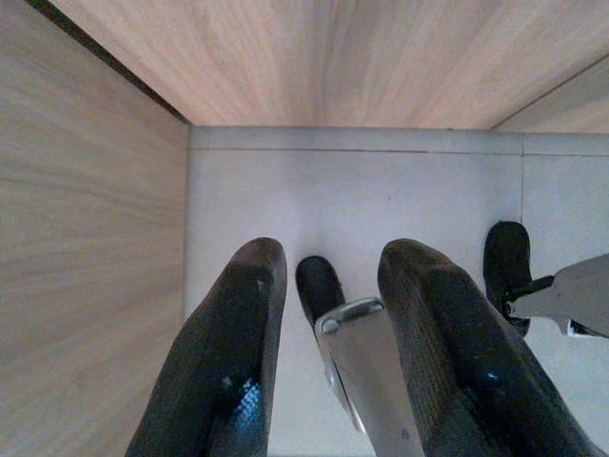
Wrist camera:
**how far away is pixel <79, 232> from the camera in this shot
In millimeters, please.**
Measured from the camera, pixel <79, 232> is 360 millimeters away.

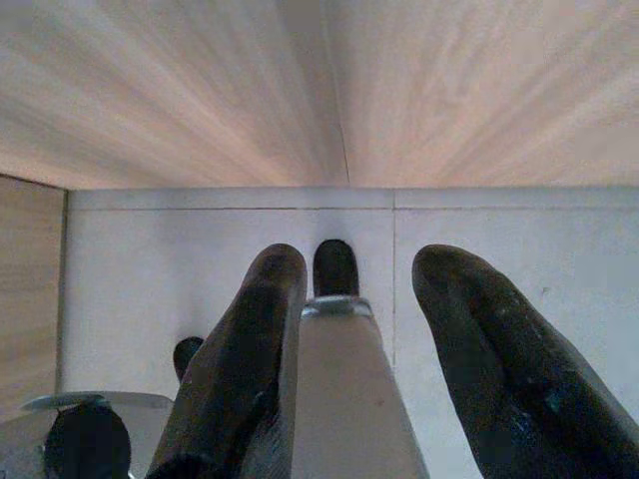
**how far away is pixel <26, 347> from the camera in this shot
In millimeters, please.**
Measured from the camera, pixel <26, 347> is 613 millimeters away.

